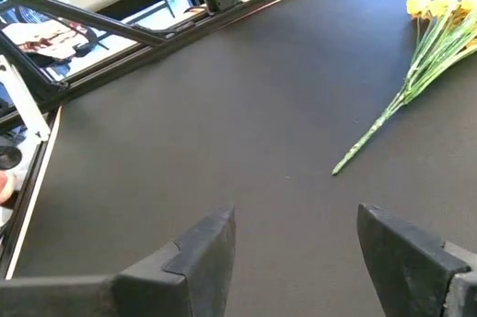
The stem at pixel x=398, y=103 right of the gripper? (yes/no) yes
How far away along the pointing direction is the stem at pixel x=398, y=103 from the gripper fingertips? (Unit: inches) 7 inches
